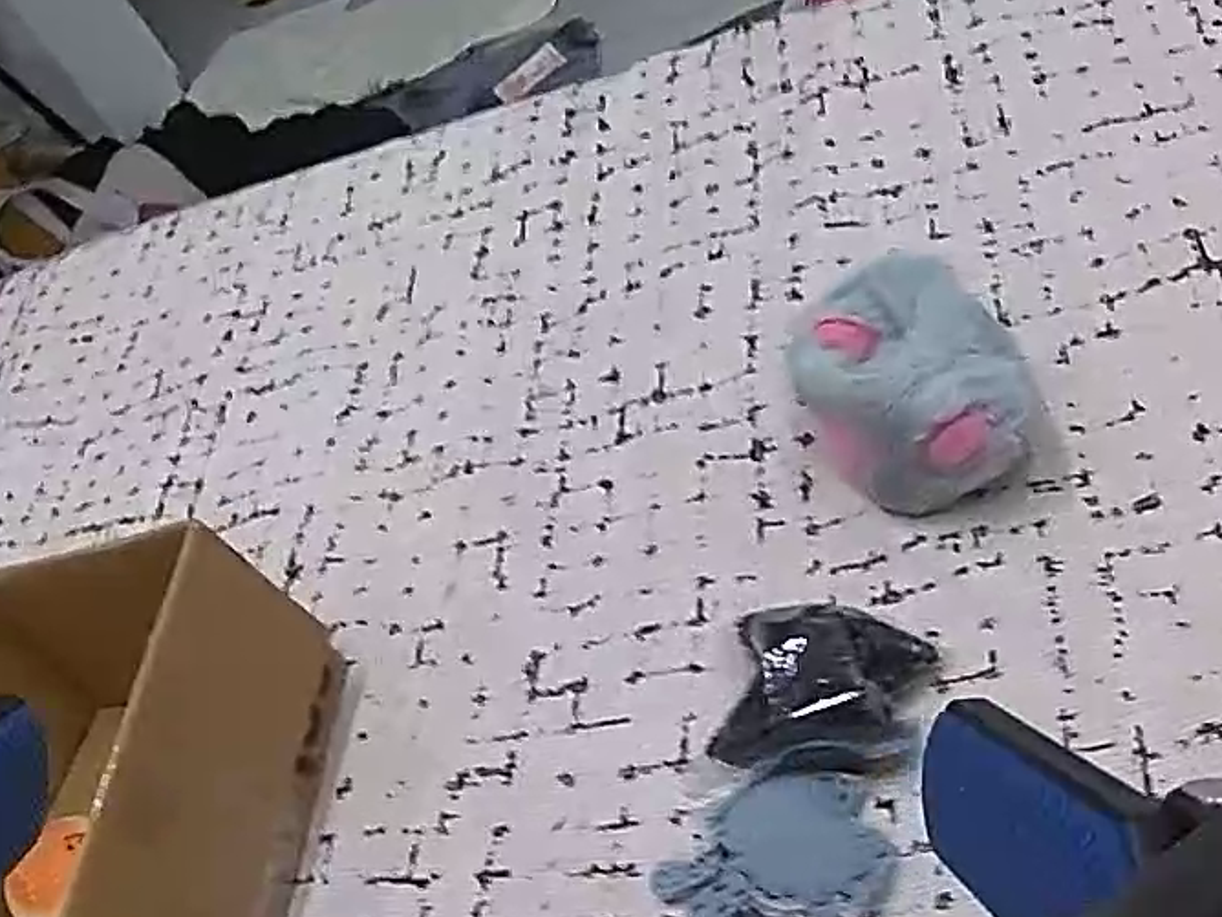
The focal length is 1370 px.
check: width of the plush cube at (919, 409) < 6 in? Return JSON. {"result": true}
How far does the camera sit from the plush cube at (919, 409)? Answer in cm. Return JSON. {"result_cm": 42.8}
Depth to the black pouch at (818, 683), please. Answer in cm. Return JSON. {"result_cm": 39.8}
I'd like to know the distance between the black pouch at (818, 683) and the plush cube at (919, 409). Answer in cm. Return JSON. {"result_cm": 9.6}
